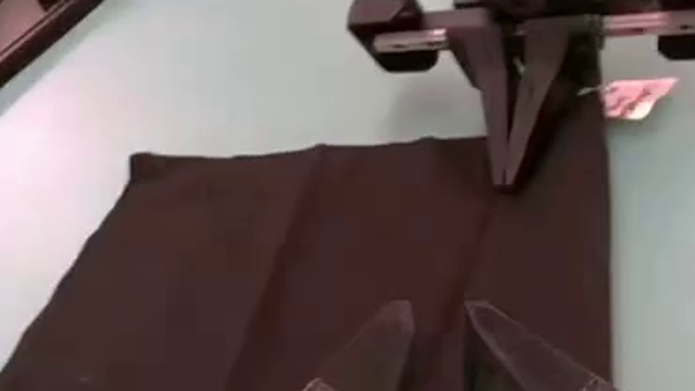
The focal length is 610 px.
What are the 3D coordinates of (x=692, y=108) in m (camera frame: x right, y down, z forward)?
(0.188, -0.047, 0.321)

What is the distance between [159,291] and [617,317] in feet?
0.730

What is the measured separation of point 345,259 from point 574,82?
15.2cm

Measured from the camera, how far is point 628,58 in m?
0.363

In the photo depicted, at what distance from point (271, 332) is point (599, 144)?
192 millimetres

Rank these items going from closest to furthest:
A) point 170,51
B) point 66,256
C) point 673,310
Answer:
point 673,310
point 66,256
point 170,51

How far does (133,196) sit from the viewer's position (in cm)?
38.3

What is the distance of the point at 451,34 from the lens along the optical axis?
31.2 centimetres

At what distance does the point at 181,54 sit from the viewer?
0.514 meters

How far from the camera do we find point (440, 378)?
24.0 centimetres

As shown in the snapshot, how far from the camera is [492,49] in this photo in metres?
0.300

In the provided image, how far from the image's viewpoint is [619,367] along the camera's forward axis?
0.750 ft

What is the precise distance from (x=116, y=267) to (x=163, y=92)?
0.181 m

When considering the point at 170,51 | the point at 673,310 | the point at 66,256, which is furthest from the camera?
the point at 170,51

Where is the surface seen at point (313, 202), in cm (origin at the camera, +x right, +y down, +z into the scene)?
(-1.8, 0.4, 33.9)

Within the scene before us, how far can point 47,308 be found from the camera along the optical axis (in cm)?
32.5

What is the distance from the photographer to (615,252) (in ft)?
0.893

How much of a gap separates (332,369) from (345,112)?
0.328 metres

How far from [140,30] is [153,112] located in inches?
6.02

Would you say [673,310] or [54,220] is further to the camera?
[54,220]

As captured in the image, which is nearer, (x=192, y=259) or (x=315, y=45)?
(x=192, y=259)

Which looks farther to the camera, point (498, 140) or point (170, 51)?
point (170, 51)

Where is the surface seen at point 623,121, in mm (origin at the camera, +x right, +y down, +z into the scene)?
(152, -41, 327)
